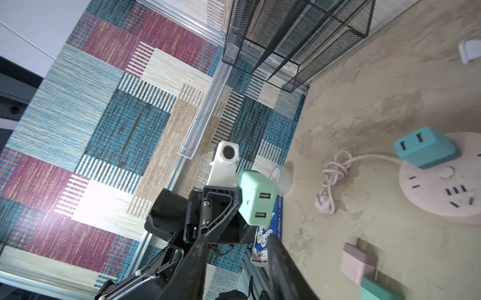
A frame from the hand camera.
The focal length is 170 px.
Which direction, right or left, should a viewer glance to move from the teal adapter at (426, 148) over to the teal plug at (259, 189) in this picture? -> left
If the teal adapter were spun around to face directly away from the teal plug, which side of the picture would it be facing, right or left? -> right
